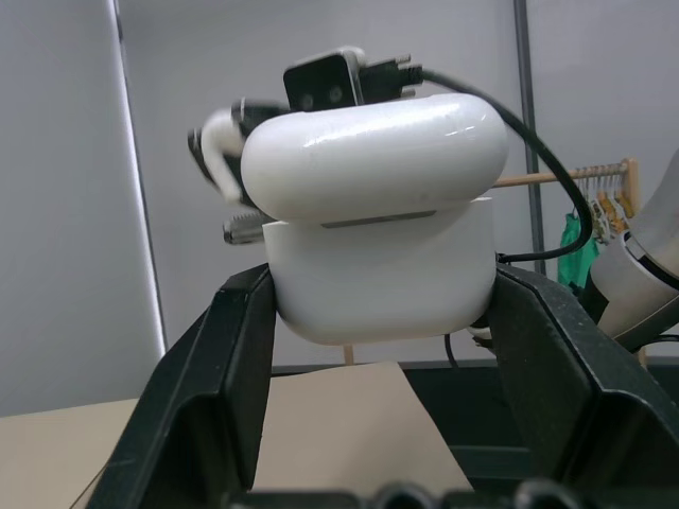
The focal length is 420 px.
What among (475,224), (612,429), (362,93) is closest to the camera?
(612,429)

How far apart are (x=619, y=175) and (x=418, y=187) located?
0.943 metres

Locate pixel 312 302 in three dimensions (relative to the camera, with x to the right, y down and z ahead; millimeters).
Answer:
(-6, 10, 90)

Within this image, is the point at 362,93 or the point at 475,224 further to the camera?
the point at 362,93

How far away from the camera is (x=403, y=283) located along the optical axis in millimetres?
87

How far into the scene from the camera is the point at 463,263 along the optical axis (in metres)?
0.086

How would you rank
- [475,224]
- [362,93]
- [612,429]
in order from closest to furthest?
[612,429] → [475,224] → [362,93]

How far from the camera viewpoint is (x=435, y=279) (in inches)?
3.42

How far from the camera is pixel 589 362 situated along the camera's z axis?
0.060 meters

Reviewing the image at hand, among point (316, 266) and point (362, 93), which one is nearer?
point (316, 266)

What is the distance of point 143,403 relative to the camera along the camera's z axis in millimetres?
61

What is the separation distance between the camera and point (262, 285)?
0.089 meters

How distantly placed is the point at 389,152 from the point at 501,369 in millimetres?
52

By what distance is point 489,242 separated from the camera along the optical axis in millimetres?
87

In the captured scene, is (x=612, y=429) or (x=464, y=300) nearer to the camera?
(x=612, y=429)

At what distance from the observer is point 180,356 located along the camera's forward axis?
65 millimetres

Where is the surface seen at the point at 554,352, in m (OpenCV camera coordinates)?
(0.034, 0.015, 0.065)

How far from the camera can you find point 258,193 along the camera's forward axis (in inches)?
3.07

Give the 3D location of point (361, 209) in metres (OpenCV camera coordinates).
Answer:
(0.004, -0.009, 0.077)

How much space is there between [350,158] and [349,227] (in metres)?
0.017
